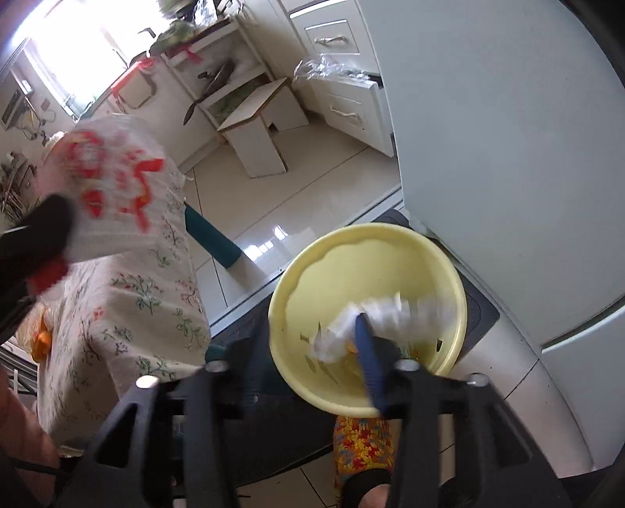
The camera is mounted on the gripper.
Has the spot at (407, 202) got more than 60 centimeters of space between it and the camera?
No.
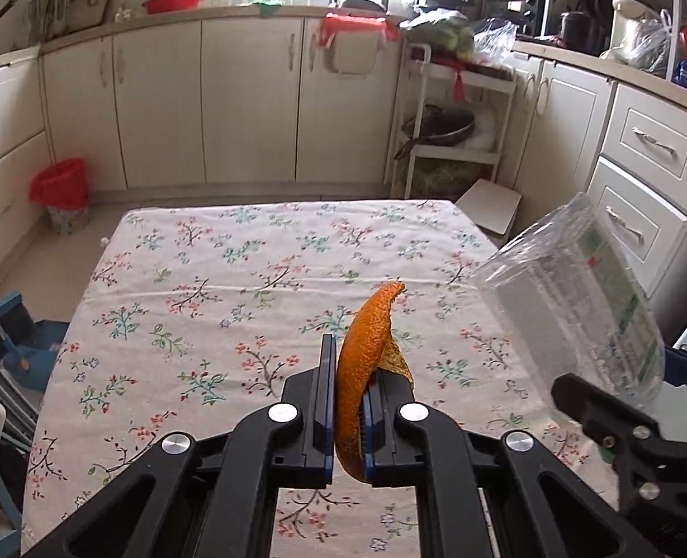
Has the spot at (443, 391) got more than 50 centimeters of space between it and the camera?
No.
